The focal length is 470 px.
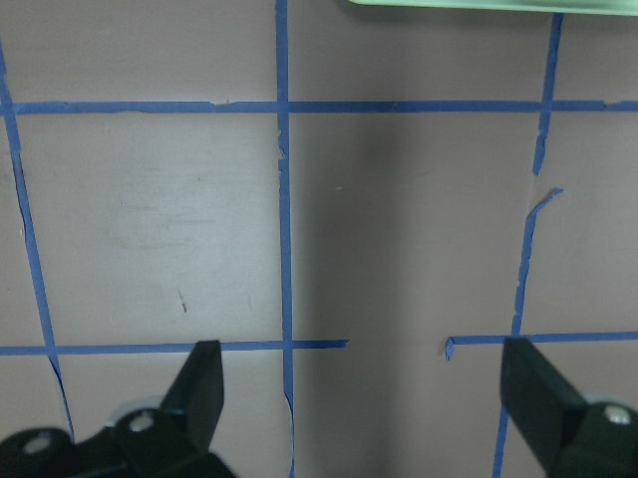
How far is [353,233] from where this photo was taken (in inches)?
17.79

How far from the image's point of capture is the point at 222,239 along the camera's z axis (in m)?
0.446

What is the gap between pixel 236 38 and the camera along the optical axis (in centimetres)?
39.5

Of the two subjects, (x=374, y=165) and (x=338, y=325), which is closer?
(x=374, y=165)

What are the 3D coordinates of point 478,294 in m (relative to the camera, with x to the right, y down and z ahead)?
(0.155, 0.058, 0.477)

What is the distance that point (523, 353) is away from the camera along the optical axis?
130 millimetres

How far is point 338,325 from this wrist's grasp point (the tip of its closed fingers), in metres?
0.325

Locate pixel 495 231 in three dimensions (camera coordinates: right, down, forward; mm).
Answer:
(166, -6, 458)

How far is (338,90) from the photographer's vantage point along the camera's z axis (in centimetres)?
41.2

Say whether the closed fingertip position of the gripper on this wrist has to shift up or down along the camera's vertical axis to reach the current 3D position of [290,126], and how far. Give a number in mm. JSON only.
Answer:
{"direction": "up", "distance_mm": 138}

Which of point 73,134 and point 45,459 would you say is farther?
point 73,134

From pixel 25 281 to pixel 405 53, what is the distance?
41.5cm

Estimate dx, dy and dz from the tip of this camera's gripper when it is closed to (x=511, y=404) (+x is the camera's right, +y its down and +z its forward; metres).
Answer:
(0.042, 0.010, -0.023)

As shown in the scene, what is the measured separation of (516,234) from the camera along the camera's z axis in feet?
1.509

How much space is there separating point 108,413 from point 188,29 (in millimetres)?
399

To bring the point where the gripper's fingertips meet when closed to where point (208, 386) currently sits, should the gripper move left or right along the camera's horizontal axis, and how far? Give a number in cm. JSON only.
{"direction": "left", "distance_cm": 4.4}

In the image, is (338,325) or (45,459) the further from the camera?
(338,325)

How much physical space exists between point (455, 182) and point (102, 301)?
0.362m

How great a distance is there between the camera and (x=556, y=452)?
0.330 feet

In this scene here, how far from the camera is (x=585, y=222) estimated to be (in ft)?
1.507

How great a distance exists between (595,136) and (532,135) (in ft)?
0.198

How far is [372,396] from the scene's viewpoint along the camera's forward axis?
508 mm

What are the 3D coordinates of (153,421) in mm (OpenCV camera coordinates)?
(-37, 39, 99)

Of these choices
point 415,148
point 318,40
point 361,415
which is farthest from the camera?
point 361,415

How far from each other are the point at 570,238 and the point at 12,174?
1.741ft

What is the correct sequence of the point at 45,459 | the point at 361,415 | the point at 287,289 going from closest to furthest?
1. the point at 45,459
2. the point at 287,289
3. the point at 361,415
